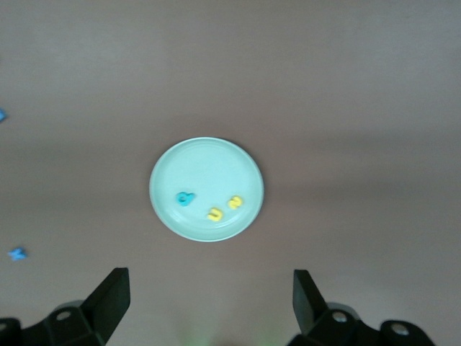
lens-to-round pale mint-green plate at (x=207, y=187) distance (cm)	51.3
the round pale mint-green plate at (x=207, y=187) span across (cm)	20.0
